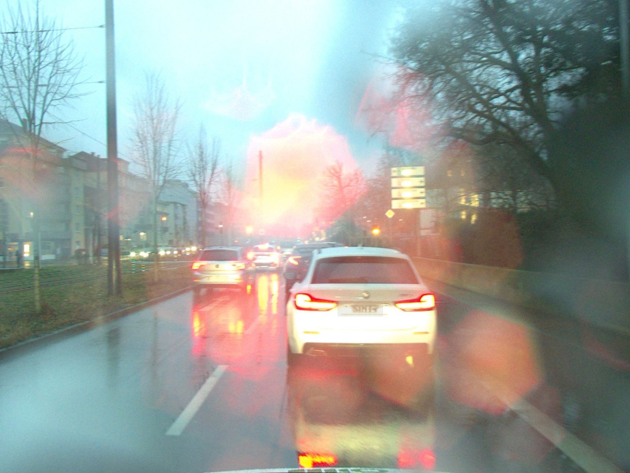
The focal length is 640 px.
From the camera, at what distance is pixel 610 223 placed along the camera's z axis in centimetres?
1366

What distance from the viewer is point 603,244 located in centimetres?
1407

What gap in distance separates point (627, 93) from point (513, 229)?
679 centimetres

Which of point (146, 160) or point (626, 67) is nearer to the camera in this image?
point (626, 67)

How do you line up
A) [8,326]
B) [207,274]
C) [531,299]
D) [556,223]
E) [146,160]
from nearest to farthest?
[8,326], [531,299], [556,223], [207,274], [146,160]

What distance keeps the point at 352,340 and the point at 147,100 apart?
17.8 meters

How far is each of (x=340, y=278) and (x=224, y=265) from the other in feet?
40.6

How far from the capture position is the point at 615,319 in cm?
1038

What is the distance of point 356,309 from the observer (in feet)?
23.3

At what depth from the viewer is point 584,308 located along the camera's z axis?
1155cm

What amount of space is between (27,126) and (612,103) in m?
12.0

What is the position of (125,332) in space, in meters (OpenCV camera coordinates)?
(-3.00, 1.44, 10.00)

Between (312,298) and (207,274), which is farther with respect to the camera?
(207,274)

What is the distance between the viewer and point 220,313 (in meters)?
19.1

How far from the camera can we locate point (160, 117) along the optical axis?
2305 centimetres

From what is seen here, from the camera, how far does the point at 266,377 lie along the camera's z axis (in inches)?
275

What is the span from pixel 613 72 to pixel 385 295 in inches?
336

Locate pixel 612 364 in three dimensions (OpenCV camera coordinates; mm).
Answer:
(3850, 1567, 8283)

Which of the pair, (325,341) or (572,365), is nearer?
(325,341)

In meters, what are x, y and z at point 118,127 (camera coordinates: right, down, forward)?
(-5.57, -2.93, 17.95)

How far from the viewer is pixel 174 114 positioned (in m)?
23.4

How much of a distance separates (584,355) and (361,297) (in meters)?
4.10

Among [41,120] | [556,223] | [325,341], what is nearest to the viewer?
[325,341]
